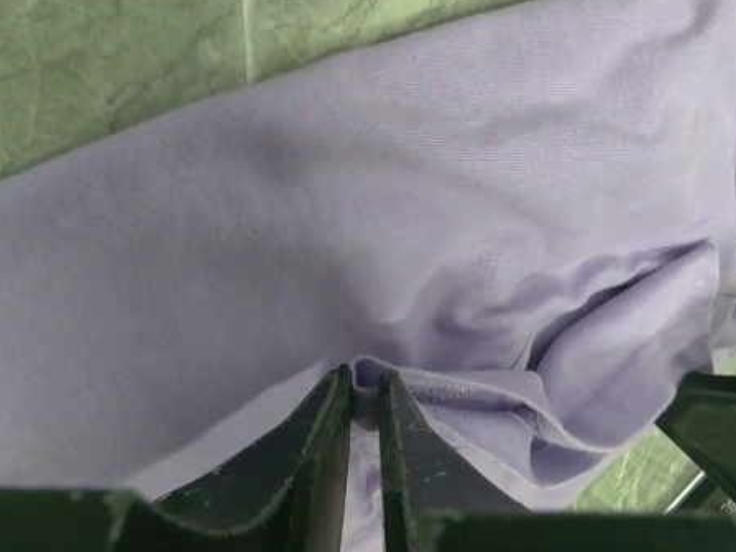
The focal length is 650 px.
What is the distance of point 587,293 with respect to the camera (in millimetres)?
222

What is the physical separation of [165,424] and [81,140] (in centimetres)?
6.8

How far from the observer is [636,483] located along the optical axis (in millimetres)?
347

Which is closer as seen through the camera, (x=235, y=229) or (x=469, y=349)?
(x=235, y=229)

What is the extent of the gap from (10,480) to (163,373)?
0.121 ft

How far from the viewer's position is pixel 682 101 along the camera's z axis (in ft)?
0.663

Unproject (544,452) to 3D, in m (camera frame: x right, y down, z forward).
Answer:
(0.069, 0.069, 0.244)

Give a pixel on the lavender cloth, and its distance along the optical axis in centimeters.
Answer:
(365, 378), 17.5 centimeters

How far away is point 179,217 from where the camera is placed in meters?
0.133

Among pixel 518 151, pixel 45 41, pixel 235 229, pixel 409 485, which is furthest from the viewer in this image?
pixel 518 151

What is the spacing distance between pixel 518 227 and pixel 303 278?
7.2 cm

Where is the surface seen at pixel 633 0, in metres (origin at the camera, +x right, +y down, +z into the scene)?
(0.072, -0.075, 0.175)

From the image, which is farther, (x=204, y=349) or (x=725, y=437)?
(x=725, y=437)

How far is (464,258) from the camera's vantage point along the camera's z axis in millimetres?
186

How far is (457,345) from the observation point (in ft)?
0.652

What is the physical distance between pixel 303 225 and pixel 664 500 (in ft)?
1.140

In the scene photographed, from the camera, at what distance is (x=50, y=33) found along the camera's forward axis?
10.5 cm

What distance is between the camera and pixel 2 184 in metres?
0.106
